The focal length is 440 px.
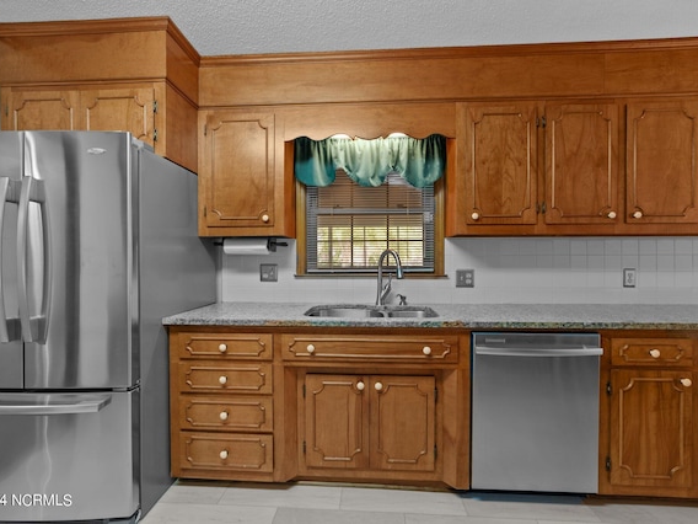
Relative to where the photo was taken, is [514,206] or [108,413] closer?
[108,413]

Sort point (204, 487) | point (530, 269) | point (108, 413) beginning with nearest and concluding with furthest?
point (108, 413) < point (204, 487) < point (530, 269)

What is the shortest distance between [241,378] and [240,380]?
0.01m

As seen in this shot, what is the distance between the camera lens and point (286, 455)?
228 cm

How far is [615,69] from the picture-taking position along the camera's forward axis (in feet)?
8.02

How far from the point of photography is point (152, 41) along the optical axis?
228cm

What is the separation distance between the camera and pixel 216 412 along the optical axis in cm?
229

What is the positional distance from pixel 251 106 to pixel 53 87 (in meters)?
1.03

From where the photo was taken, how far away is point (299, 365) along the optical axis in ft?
7.41

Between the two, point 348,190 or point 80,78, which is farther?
point 348,190

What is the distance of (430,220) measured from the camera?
2.93m

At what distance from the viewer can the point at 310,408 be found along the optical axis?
230cm

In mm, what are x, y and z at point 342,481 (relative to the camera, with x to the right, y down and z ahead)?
(-35, 1179, 2354)

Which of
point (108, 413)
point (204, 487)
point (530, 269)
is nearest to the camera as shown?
point (108, 413)

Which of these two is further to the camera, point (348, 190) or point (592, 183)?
point (348, 190)

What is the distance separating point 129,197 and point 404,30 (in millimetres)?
1639

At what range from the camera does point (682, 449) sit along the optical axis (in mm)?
2094

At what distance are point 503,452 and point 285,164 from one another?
1.97m

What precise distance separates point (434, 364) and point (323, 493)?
89 cm

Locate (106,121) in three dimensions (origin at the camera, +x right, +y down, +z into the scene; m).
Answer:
(-1.29, -0.75, 2.34)

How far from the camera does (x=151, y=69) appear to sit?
7.55 ft

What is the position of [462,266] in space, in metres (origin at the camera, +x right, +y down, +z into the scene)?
(0.75, 0.03, 2.88)

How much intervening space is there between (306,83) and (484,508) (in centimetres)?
249
